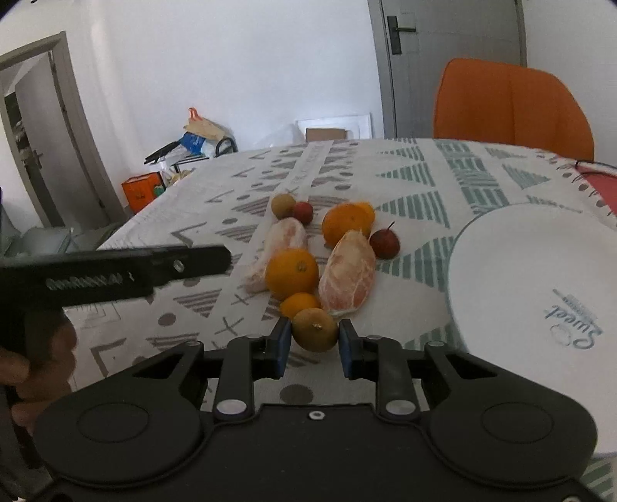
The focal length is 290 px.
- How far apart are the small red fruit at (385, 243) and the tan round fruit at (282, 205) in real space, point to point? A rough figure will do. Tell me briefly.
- Just about 0.13 m.
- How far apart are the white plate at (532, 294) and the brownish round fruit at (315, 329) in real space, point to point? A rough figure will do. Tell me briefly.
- Just about 0.16 m.
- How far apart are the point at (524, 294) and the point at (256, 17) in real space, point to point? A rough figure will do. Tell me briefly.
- Just about 1.88 m.
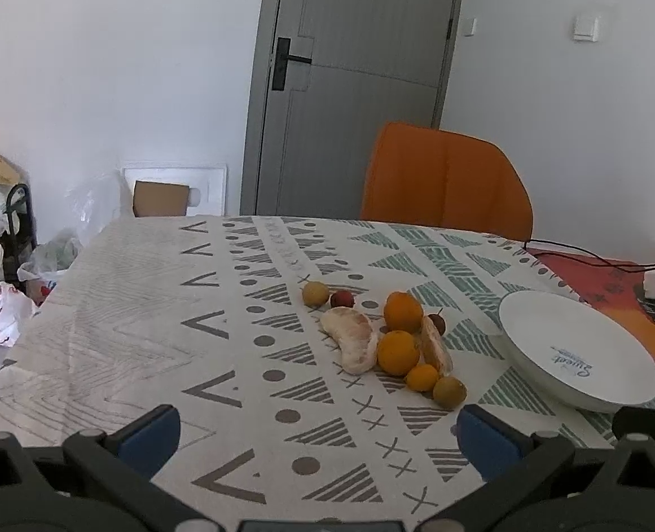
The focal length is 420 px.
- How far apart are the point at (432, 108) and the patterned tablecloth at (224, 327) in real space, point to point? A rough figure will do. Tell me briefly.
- Just about 1.81 m.
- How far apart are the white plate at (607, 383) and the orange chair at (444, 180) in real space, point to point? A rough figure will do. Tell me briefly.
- Just about 0.73 m.
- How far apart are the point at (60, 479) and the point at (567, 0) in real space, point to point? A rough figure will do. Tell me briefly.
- Just about 1.62 m.
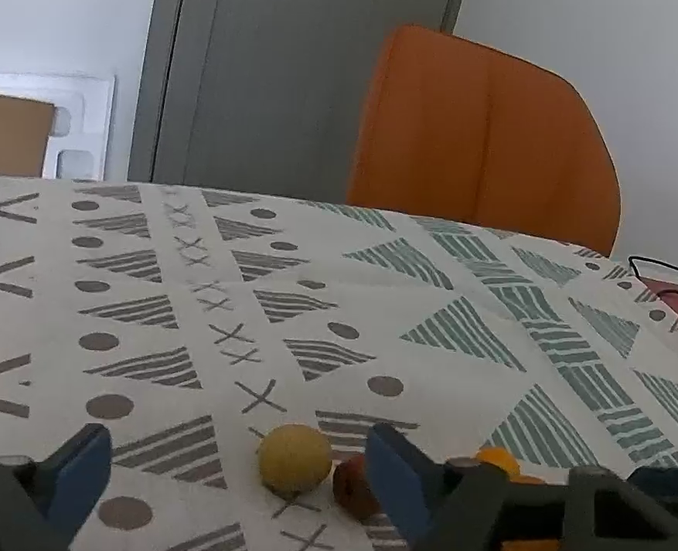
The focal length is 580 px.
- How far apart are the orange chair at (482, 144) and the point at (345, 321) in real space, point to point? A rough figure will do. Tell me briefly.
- Just about 0.56 m.
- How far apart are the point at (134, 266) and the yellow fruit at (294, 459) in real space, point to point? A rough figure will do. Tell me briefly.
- Just about 0.16 m.
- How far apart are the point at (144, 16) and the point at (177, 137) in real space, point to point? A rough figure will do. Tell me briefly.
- Just about 0.37 m.
